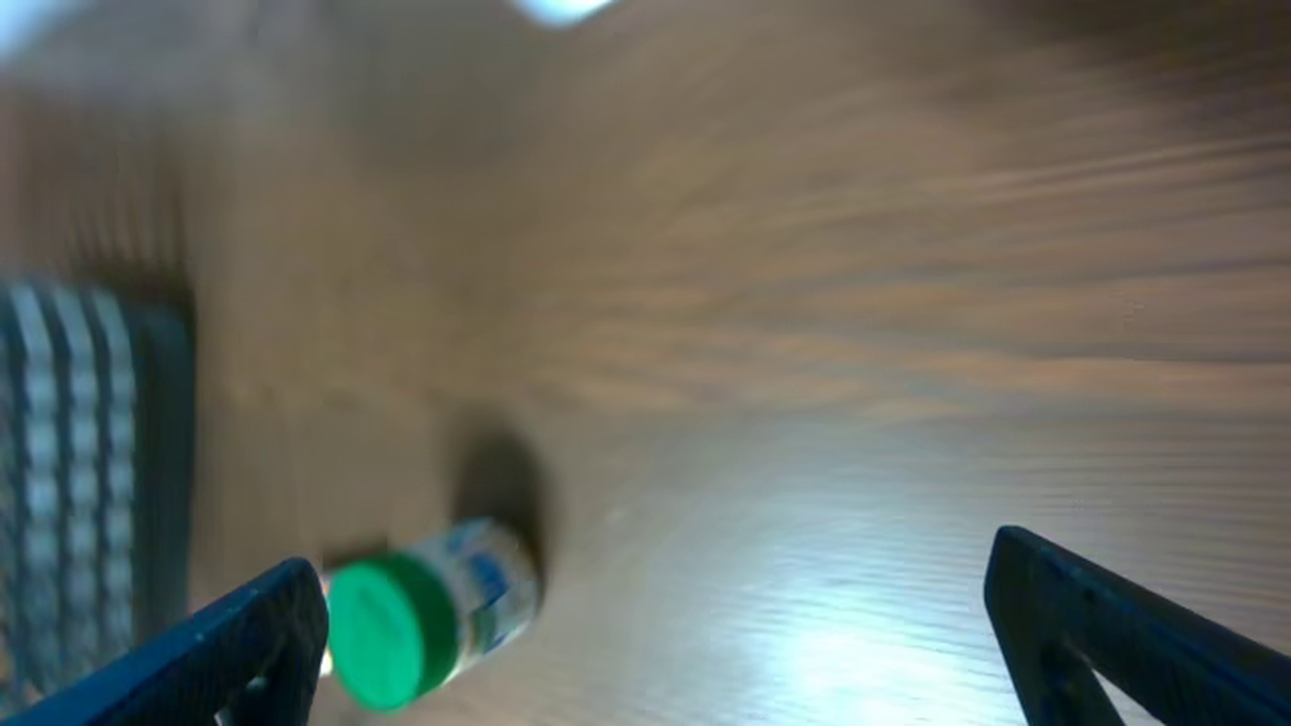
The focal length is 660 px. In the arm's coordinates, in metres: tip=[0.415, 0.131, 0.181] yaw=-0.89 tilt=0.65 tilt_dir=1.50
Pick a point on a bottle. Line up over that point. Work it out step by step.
Bottle: at (432, 603)
Where the gripper would land: (872, 448)
Offset right in the picture ≈ -0.173 m
Offset up in the picture ≈ -0.074 m
Picture right, in the arm's axes = (cos(yaw), sin(yaw)) = (cos(-0.89), sin(-0.89)) = (0.629, -0.777)
Picture up, in the arm's axes = (-sin(yaw), cos(yaw)) = (0.777, 0.629)
Move = offset right × picture right + offset up × picture up = -0.173 × (0.629, -0.777) + (-0.074) × (0.777, 0.629) = (-0.166, 0.088) m
Goal = tip + move = (0.415, 0.131) + (-0.166, 0.088) = (0.249, 0.219) m
Distance to move = √((-0.166)² + 0.088²) = 0.188 m
Lined up before moving (within 0.02 m)? 0.188 ≥ 0.02, so no
